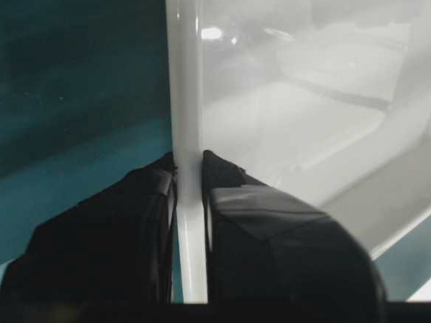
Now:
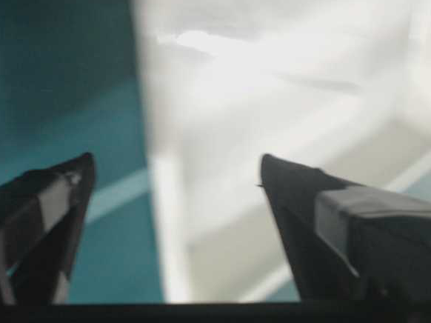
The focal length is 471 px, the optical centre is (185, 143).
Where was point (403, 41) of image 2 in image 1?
out of view
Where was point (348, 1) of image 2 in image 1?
out of view
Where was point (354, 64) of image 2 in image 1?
out of view
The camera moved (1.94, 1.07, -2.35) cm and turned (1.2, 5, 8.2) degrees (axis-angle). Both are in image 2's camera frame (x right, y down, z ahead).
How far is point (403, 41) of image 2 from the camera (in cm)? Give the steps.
In image 1: out of view, so can't triangulate
Depth ≈ 36.0 cm
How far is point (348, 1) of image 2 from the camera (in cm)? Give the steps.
In image 1: out of view, so can't triangulate
Depth ≈ 29.4 cm
